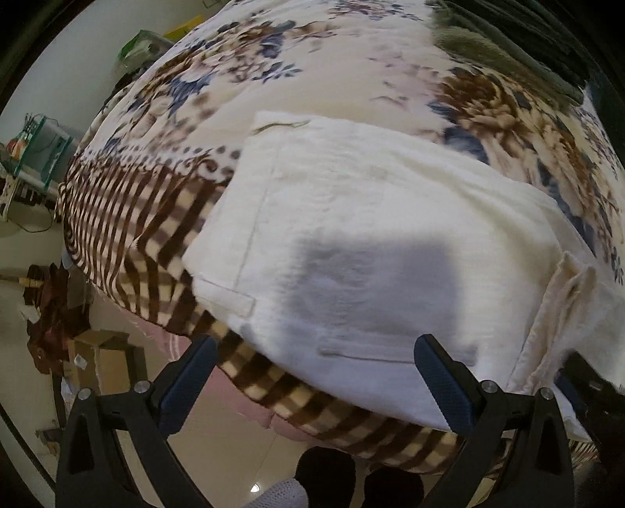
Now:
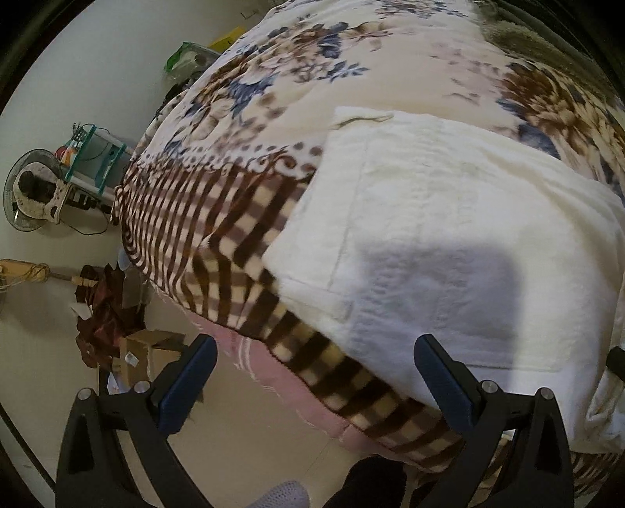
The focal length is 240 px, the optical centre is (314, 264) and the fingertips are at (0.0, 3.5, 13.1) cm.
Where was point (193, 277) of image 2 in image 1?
[126, 277]
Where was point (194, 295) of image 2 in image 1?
[128, 294]
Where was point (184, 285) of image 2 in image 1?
[118, 284]
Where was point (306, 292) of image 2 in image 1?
[214, 292]
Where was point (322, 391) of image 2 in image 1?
[242, 382]
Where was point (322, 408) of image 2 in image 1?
[246, 399]
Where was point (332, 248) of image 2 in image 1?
[239, 251]
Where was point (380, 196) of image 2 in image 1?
[286, 200]
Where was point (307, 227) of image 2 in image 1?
[218, 231]
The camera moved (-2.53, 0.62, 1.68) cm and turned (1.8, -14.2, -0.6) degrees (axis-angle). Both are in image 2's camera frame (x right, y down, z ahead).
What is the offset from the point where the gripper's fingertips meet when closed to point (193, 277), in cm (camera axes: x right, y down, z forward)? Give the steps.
Match in image 1: (126, 277)
Lens distortion: too large to triangulate
Depth ≈ 25.1 cm
Right of the camera ≈ -13.9 cm
Down from the camera ≈ 1.5 cm
Offset = (right, down, depth) - fingertips = (-13.9, 1.5, 25.1) - (0.0, 3.5, 13.1) = (-13.9, -2.0, 12.0) cm
Would closing now pinch that exact spot? no
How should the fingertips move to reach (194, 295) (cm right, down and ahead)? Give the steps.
Match in image 1: (128, 294)
Lens distortion: too large to triangulate
Depth ≈ 26.8 cm
Right of the camera ≈ -14.8 cm
Down from the camera ≈ 3.8 cm
Offset = (right, down, depth) - fingertips = (-14.8, 3.8, 26.8) - (0.0, 3.5, 13.1) = (-14.8, 0.3, 13.7) cm
Would closing now pinch that exact spot? no
